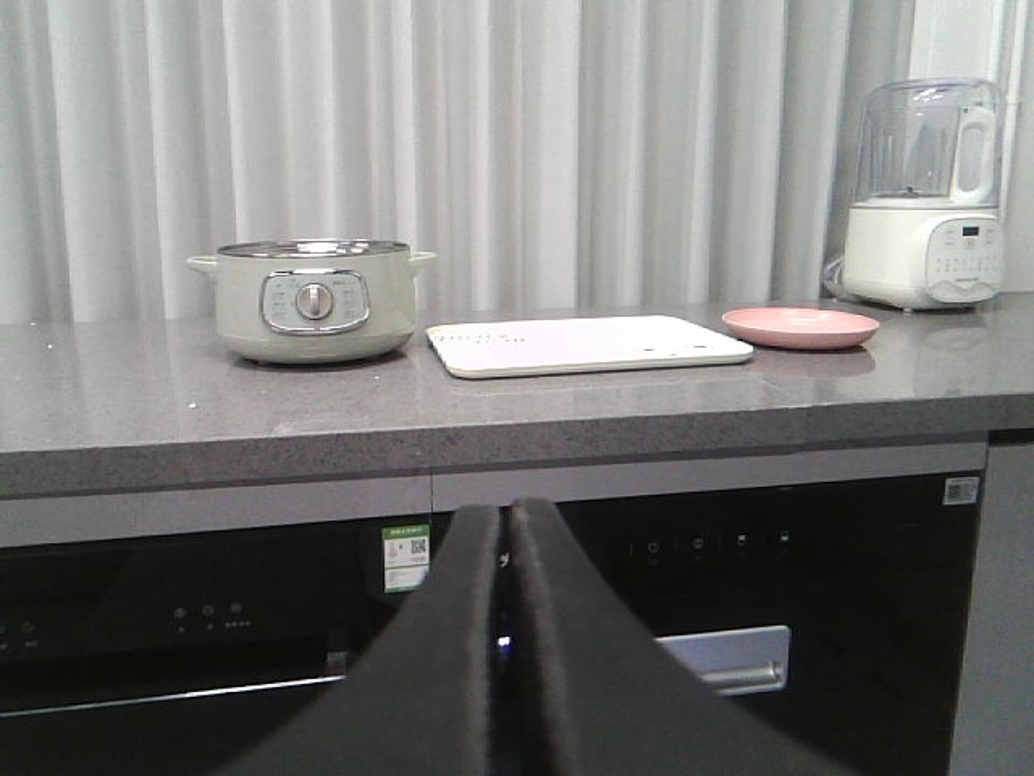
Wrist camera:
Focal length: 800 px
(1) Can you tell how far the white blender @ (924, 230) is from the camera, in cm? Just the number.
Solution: 123.4
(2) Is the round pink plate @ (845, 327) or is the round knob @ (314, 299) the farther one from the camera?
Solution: round pink plate
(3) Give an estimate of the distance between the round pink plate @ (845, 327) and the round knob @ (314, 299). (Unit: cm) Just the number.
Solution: 70.5
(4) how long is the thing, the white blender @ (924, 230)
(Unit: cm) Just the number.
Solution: 35.9
